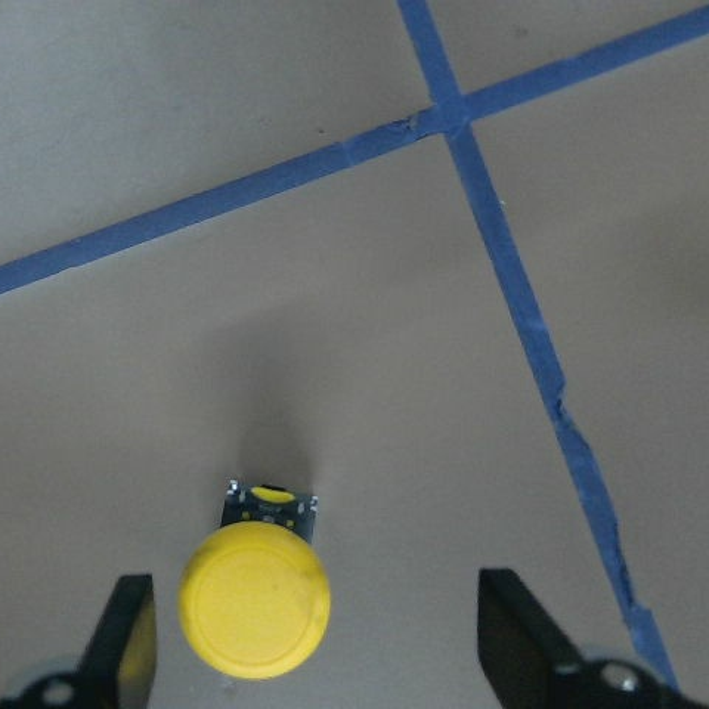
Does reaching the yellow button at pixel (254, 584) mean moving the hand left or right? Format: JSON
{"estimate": "left"}
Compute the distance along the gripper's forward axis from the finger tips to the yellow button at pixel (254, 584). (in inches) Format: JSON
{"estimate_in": 0.4}
